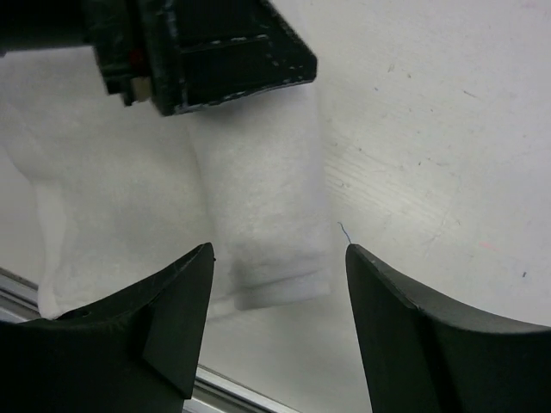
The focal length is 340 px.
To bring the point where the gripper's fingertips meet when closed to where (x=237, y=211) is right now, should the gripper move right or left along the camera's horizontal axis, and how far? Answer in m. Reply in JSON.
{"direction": "left", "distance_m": 0.023}

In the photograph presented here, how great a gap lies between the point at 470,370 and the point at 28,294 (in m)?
0.31

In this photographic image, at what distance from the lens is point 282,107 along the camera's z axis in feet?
0.61

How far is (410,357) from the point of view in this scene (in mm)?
76

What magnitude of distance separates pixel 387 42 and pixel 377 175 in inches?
4.11

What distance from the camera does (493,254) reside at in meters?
0.25

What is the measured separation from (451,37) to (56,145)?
0.32 meters

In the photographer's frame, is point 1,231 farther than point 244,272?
Yes

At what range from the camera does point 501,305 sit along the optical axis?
0.818ft

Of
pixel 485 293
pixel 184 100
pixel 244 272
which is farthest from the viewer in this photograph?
pixel 485 293

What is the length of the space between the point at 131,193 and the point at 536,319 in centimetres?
32.0

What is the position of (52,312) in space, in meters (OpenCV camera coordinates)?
(-0.172, 0.075, 0.250)

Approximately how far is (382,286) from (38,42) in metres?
0.15

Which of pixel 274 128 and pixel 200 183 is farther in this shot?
pixel 200 183

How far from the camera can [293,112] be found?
0.19 metres

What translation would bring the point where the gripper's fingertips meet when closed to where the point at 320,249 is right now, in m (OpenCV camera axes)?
(0.022, 0.003, 0.036)

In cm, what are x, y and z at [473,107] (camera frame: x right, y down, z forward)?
(14.5, -8.0, 25.6)

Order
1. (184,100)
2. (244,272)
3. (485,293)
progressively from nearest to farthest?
(184,100) → (244,272) → (485,293)

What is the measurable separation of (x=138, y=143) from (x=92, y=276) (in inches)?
4.31

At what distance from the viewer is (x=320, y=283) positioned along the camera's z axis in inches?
7.45

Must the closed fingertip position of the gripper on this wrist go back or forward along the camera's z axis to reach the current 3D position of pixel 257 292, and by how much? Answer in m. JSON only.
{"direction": "forward", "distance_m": 0.035}

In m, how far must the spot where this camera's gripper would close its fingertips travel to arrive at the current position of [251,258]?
0.03

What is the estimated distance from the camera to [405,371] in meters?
0.08

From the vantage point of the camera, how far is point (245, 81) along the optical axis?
0.499 ft

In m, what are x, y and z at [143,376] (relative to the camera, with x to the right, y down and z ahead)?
(-0.031, 0.037, 0.076)

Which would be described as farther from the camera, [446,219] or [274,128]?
[446,219]

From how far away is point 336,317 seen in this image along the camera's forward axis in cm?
25.3
